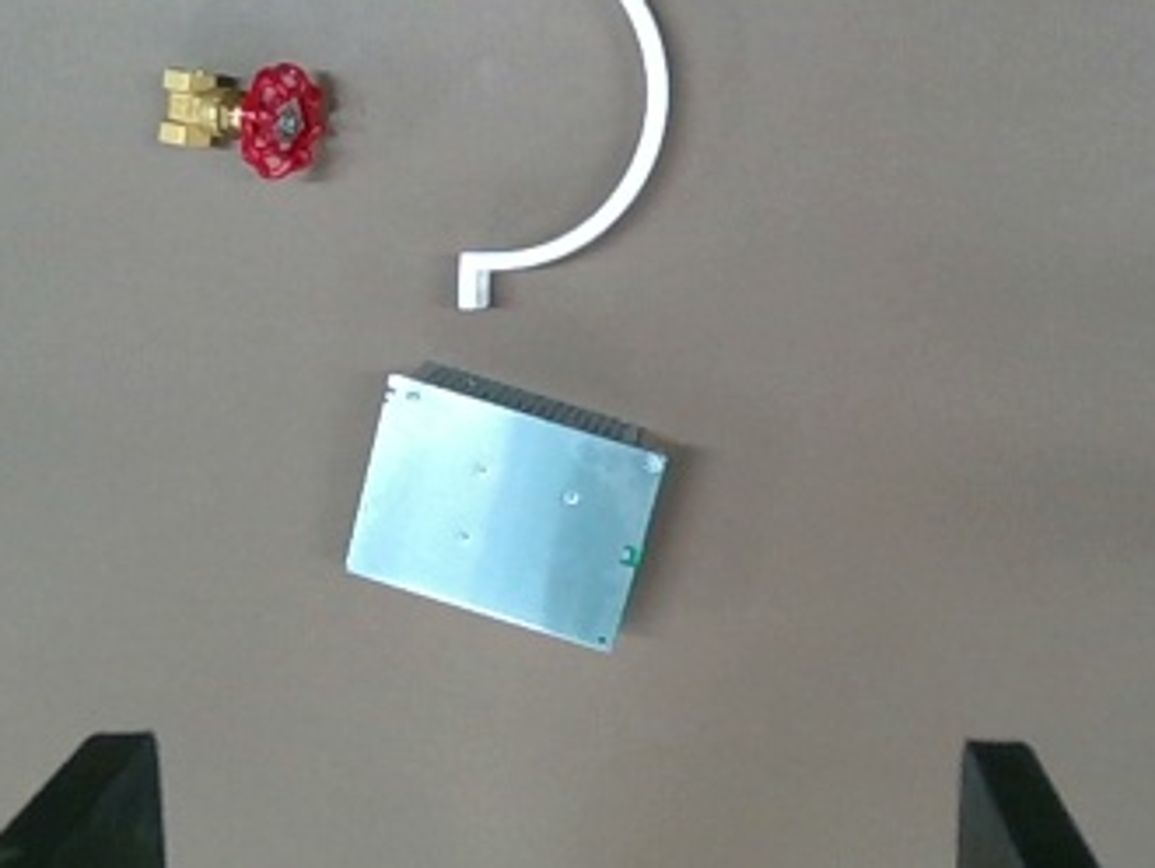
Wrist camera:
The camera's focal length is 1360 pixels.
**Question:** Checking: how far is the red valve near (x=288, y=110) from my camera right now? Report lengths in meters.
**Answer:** 0.604 meters

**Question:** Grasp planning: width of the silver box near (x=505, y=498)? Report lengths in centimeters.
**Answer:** 13.1 centimeters

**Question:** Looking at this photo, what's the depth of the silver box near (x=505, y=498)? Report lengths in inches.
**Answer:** 24.2 inches

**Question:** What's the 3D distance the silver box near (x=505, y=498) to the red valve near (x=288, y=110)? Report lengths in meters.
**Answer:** 0.199 meters

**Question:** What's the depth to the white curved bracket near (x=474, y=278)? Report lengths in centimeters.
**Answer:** 61.8 centimeters

